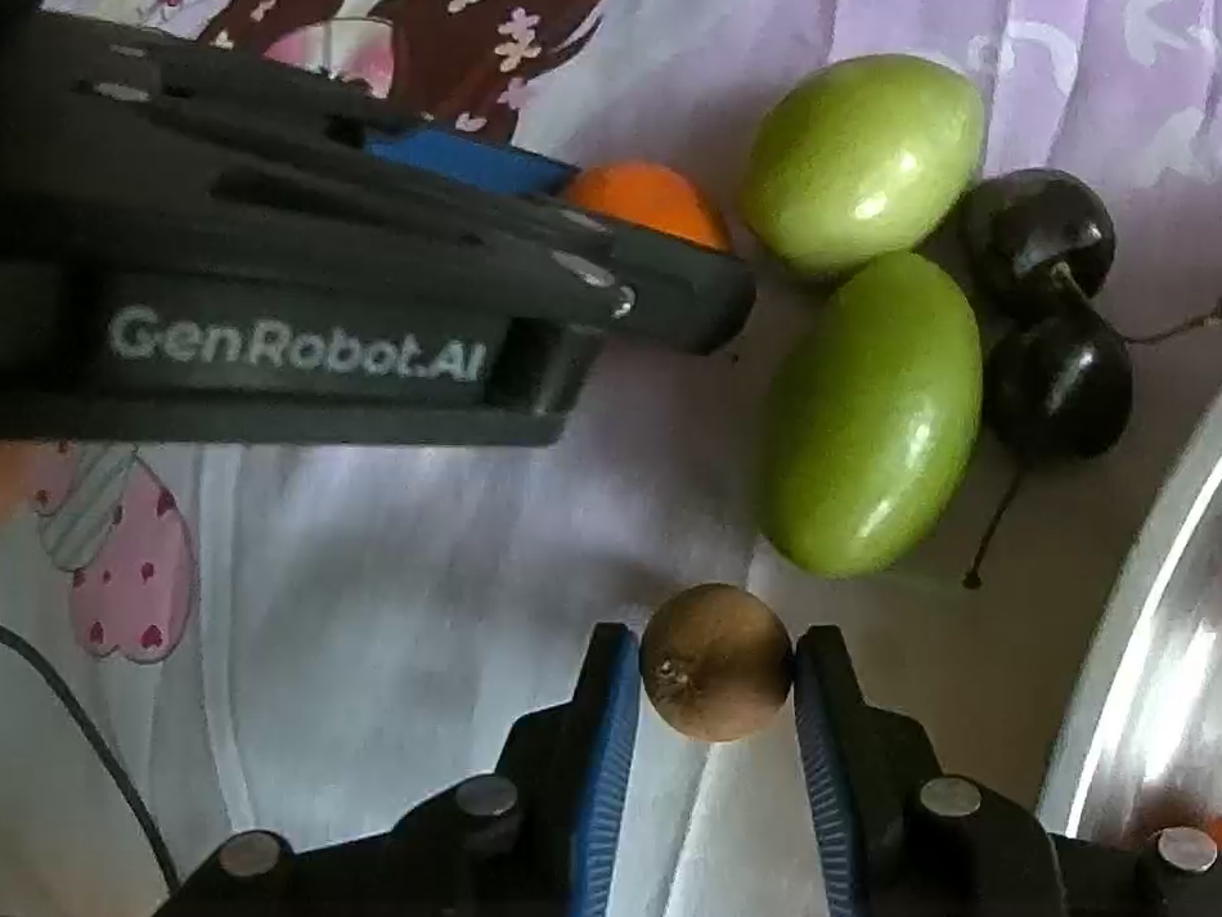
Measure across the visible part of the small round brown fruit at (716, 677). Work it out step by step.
True span ~ 2.6 cm
Opposite edges: (716, 583), (716, 741)
Span in pixels = 741 - 583 = 158 px
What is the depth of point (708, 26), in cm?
17.2
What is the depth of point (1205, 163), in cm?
13.7
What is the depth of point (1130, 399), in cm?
12.3
